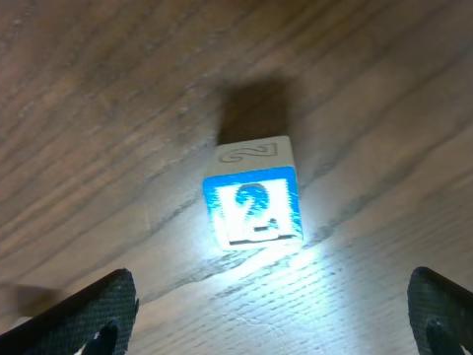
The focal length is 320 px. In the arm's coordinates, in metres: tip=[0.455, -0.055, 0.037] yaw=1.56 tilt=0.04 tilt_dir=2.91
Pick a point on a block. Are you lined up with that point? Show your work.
Block: at (248, 185)
Spot straight below the gripper: (266, 215)
Offset right in the picture ≈ -0.006 m
Offset up in the picture ≈ 0.028 m
Picture right, in the arm's axes = (cos(yaw), sin(yaw)) = (cos(1.56), sin(1.56)) = (0.011, 1.000)
Picture up, in the arm's axes = (-sin(yaw), cos(yaw)) = (-1.000, 0.011)
Move = offset right × picture right + offset up × picture up = -0.006 × (0.011, 1.000) + 0.028 × (-1.000, 0.011) = (-0.028, -0.006) m
New position = tip + move = (0.455, -0.055) + (-0.028, -0.006) = (0.427, -0.061) m
Length of the move = √((-0.028)² + (-0.006)²) = 0.029 m
Lined up (within 0.02 m)? 0.029 ≥ 0.02, so no
